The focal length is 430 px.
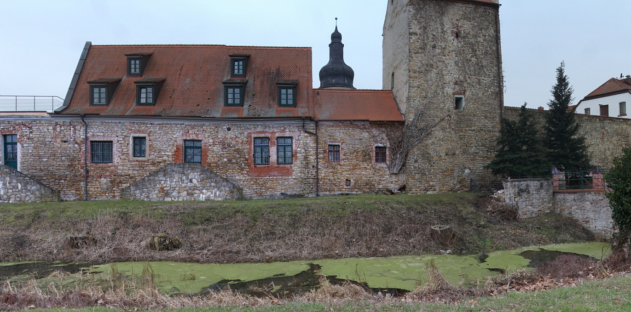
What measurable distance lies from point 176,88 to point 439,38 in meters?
12.7

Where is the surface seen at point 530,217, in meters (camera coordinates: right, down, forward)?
(8.65, 2.42, 17.26)

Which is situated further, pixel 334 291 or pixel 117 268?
pixel 117 268

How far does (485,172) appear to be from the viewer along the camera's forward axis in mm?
20179

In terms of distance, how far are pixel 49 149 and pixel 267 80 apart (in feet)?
32.7

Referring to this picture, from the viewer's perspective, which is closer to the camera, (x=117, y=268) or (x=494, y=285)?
(x=494, y=285)

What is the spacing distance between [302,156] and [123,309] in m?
14.0

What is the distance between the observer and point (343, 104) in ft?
68.5

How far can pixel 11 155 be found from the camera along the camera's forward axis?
1901 cm

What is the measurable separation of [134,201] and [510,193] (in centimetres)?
1502

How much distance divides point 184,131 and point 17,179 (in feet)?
21.9

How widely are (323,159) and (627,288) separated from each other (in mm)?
14504

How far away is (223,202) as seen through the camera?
655 inches

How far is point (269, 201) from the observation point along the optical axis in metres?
17.0

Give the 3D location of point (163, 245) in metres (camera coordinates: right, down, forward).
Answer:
(-4.64, 2.70, 13.51)

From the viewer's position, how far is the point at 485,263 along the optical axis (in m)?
12.2

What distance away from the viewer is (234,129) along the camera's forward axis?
19725mm

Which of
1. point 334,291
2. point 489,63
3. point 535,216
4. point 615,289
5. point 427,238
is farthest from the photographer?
point 489,63

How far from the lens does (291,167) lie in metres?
19.7

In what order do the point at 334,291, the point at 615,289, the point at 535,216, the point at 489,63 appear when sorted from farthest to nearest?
the point at 489,63
the point at 535,216
the point at 334,291
the point at 615,289

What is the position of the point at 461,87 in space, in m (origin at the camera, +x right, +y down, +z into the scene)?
(6.93, -3.28, 20.17)

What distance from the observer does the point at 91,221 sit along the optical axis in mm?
14825

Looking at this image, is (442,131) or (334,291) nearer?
(334,291)
